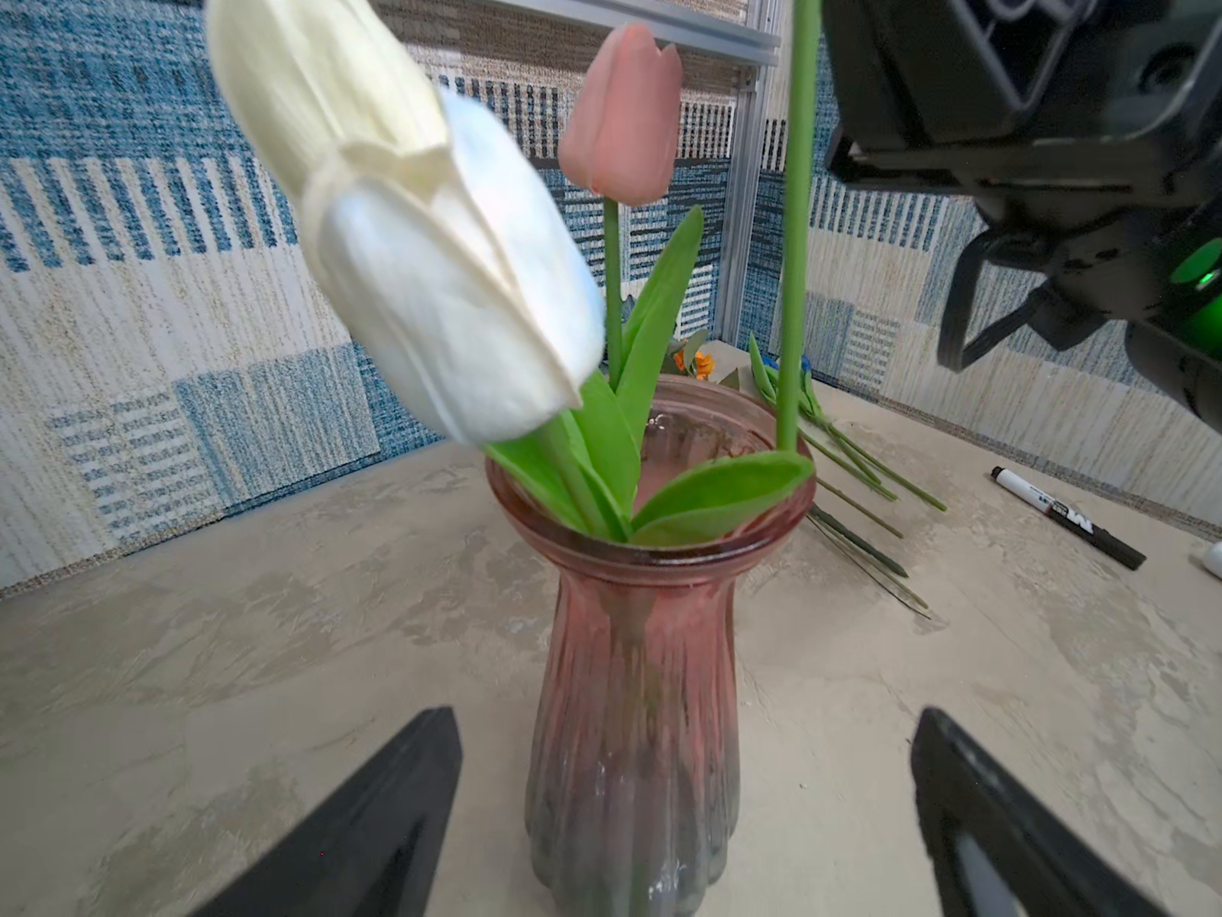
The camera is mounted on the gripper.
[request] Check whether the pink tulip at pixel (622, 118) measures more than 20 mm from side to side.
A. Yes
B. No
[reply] A. Yes
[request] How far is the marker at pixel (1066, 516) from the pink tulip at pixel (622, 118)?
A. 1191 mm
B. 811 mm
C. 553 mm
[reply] C. 553 mm
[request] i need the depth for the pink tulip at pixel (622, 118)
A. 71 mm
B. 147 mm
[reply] B. 147 mm
